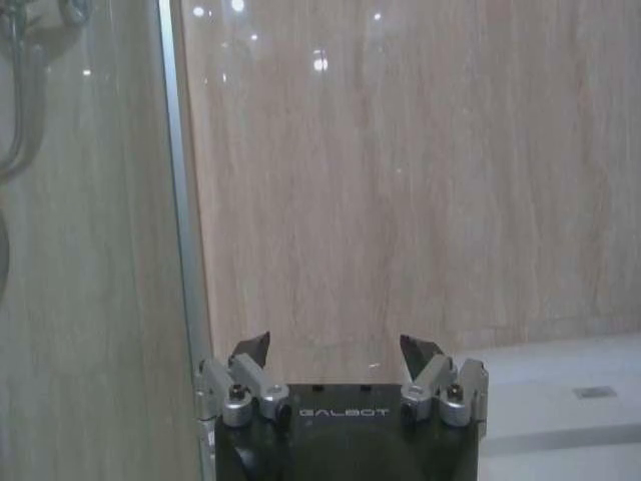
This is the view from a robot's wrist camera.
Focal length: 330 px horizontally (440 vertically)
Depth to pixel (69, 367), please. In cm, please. 68.2 centimeters
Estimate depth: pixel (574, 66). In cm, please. 58.6 centimeters
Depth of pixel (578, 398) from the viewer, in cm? 37.2 centimeters
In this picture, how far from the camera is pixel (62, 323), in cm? 67.9 centimeters
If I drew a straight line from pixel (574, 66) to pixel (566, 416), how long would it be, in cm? 48.6 centimeters
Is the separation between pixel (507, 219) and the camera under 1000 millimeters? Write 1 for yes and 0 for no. 1
